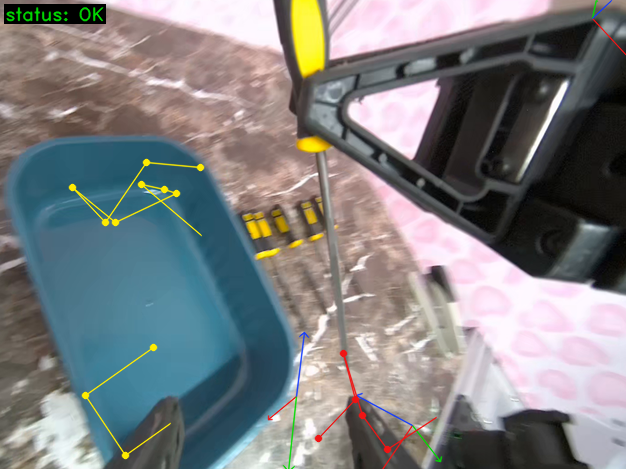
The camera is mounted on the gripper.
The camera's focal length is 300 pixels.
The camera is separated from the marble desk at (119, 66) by 35.3 cm.
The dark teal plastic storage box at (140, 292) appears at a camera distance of 25.2 cm.
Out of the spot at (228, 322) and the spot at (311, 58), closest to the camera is the spot at (311, 58).
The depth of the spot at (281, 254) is 40.9 cm.
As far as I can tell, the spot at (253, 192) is 42.3 cm from the camera.
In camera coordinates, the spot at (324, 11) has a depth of 9.7 cm.
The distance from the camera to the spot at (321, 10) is 9.6 cm.
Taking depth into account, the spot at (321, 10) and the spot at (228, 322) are 27.1 cm apart.
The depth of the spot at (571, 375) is 68.0 cm.
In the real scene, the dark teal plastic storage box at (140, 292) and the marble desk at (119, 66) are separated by 28.2 cm, point to point.
